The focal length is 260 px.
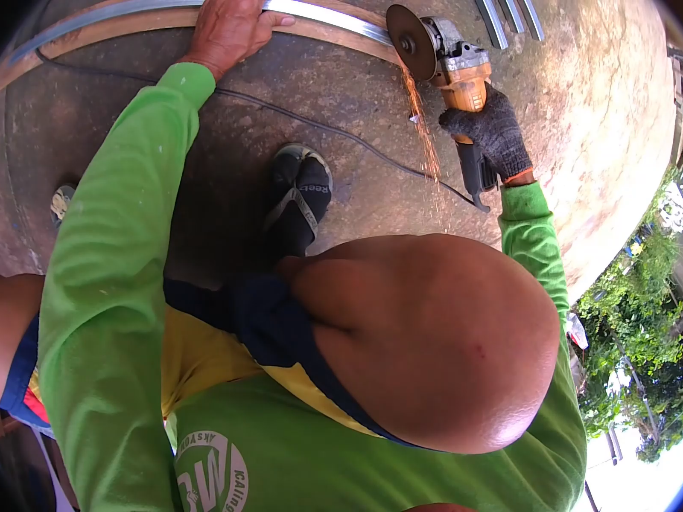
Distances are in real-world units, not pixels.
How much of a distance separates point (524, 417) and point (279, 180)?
36.7cm

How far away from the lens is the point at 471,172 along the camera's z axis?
32.7 cm

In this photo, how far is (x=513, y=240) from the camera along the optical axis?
298mm

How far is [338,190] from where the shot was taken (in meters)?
0.44

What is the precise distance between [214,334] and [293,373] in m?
0.19

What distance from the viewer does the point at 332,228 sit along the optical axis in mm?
498

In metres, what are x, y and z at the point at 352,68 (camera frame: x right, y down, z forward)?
(0.014, -0.259, 0.293)

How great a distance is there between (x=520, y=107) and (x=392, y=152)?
12.34 inches

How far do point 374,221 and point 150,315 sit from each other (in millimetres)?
424

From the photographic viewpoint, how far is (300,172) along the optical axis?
0.36 meters

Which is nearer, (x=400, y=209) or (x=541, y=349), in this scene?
(x=541, y=349)

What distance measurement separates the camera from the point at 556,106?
385 millimetres

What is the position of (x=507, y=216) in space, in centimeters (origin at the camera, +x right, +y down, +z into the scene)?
(21.7, -5.3, 29.1)

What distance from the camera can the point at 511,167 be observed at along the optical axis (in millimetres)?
250

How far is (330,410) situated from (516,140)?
0.33 meters

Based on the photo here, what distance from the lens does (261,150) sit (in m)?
0.35

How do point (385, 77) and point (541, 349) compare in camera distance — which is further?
point (385, 77)

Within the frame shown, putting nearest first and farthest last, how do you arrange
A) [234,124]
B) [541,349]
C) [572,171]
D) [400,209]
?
[541,349]
[234,124]
[400,209]
[572,171]

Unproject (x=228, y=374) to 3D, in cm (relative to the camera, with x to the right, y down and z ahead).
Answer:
(-13.1, 13.5, 26.0)

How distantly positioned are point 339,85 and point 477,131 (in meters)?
0.19

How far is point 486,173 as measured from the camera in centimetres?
31.3

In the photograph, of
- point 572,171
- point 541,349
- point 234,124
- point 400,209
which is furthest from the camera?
point 572,171
